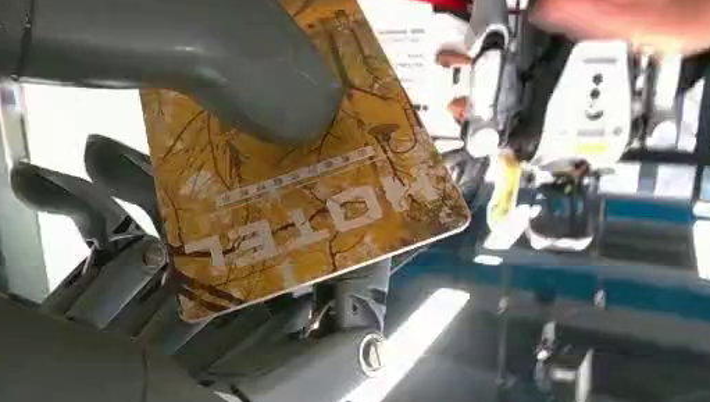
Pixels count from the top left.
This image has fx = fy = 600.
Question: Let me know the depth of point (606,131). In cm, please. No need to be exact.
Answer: That's 180 centimeters.

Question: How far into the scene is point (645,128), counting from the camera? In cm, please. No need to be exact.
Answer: The camera is 192 centimeters from point (645,128).

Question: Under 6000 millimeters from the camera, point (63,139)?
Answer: Yep

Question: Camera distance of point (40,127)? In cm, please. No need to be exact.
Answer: About 299 centimeters from the camera.

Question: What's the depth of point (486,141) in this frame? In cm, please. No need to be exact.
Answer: That's 185 centimeters.

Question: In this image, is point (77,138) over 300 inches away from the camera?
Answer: Nope

